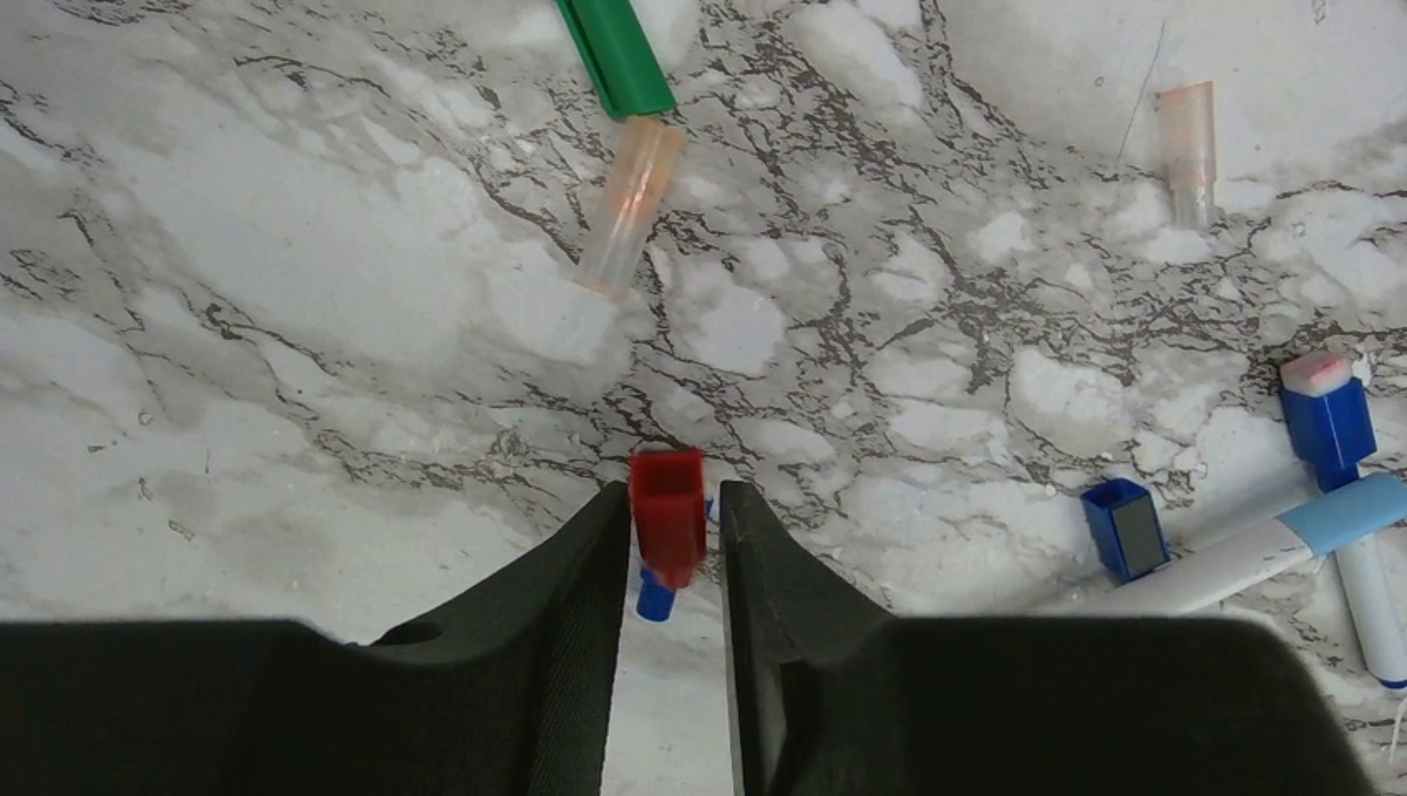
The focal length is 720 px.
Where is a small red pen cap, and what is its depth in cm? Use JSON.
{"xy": [669, 506], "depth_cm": 15.8}
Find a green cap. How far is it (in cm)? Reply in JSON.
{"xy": [616, 53], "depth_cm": 14.8}
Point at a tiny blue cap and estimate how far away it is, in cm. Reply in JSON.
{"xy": [657, 594], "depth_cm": 17.8}
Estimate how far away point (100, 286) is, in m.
0.159
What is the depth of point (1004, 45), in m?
0.165
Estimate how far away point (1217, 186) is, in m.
0.177
